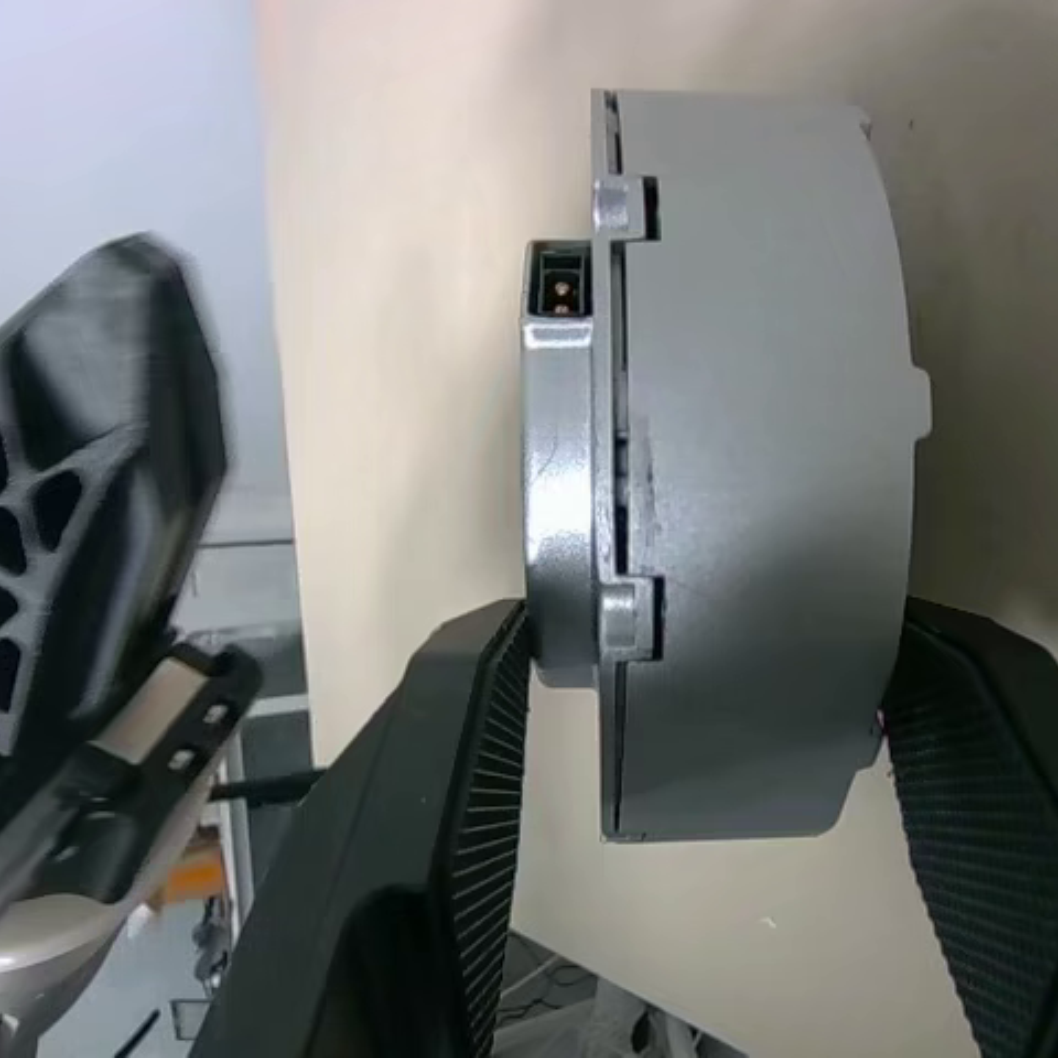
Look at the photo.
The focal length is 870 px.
Q: check: width of the matte grey motor housing < 4 inches?
Options: No | Yes
A: Yes
Q: Camera distance of the matte grey motor housing?
Options: 3 inches | 5 inches
A: 3 inches
Q: How long is the matte grey motor housing?
Options: 6 inches | 12 inches | 23 inches | 3 inches
A: 3 inches
